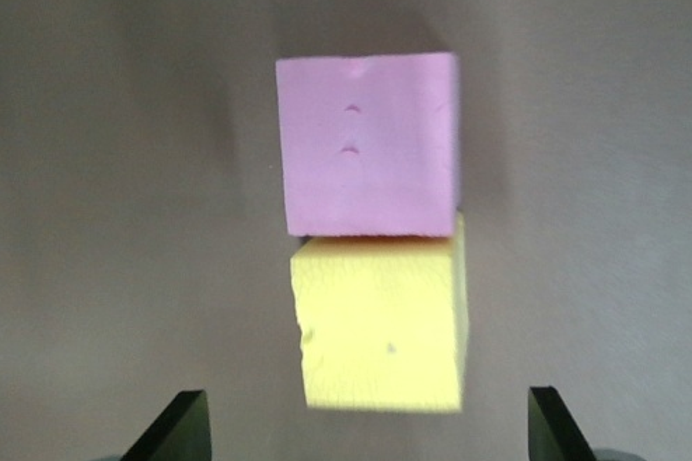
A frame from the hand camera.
Prompt: In the robot's view, is the pink block at 369,124 wider than 9.5cm? Return JSON.
Response: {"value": false}

Prompt: With respect to the image's vertical axis, is the yellow block at 381,300 displaced down or up from the pink block at 369,124? Return JSON.
Response: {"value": "down"}

